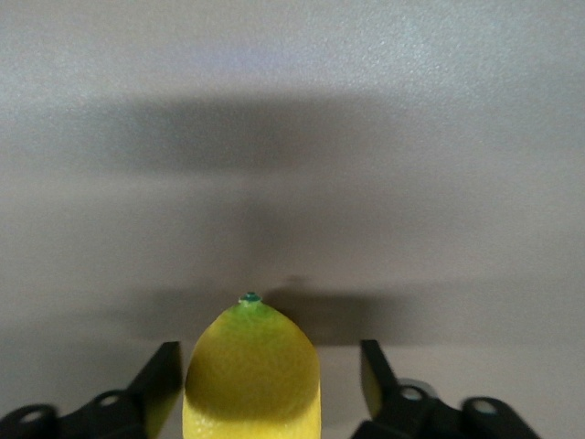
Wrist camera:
[request] How far to the side of the end effector does the lemon lie, in centimetres? Tell me briefly.
[reply] Roughly 0.5 centimeters to the left for the lemon.
[request] how far away is the lemon from the camera in this shot
(in centimetres) Tell me briefly.
[reply] Close to 13.0 centimeters.
